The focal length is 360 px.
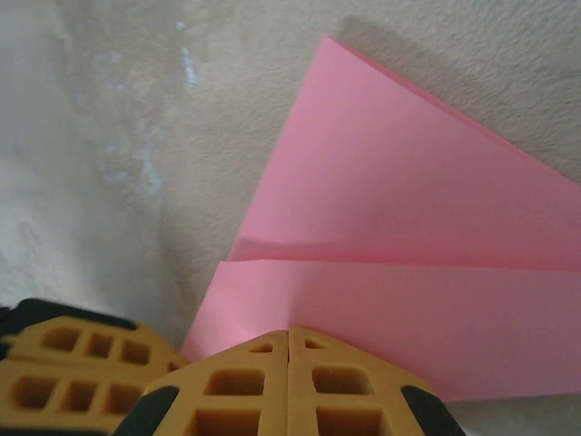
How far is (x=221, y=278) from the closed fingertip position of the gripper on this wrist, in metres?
0.031

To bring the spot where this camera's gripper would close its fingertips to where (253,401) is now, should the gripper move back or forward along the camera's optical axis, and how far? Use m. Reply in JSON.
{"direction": "back", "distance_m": 0.034}

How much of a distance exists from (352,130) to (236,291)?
0.058m

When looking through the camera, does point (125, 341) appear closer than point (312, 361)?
No

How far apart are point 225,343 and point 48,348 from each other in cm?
5.8

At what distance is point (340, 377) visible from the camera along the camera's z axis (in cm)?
7.3

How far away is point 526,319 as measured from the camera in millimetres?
65

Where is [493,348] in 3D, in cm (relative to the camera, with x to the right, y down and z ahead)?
(4.0, 2.6, 6.9)

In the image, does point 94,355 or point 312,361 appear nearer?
point 312,361

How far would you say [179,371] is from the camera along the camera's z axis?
0.227 feet

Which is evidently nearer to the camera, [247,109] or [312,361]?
[312,361]

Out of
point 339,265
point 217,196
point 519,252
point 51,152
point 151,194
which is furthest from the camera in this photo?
point 51,152

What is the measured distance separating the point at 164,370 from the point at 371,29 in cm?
11.8

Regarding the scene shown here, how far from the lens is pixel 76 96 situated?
0.475ft

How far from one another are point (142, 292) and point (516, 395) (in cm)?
13.8

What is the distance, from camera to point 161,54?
0.109 metres

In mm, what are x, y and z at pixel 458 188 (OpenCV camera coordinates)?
(32, -5, 67)

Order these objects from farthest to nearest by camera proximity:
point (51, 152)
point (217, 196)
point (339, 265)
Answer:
point (51, 152), point (217, 196), point (339, 265)

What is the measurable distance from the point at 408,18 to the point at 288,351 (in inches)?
2.79

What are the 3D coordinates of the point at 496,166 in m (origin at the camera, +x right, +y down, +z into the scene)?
(0.037, -0.009, 0.063)

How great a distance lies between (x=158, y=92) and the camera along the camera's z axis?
0.114 meters

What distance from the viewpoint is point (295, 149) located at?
0.287 feet

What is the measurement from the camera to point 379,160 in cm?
7.5

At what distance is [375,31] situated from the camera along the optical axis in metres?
0.070

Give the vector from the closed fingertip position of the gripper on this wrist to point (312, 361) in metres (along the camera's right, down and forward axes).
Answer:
(0.004, -0.004, -0.021)

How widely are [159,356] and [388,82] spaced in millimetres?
114

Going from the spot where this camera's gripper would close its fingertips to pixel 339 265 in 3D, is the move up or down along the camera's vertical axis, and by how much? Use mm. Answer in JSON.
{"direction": "up", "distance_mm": 22}
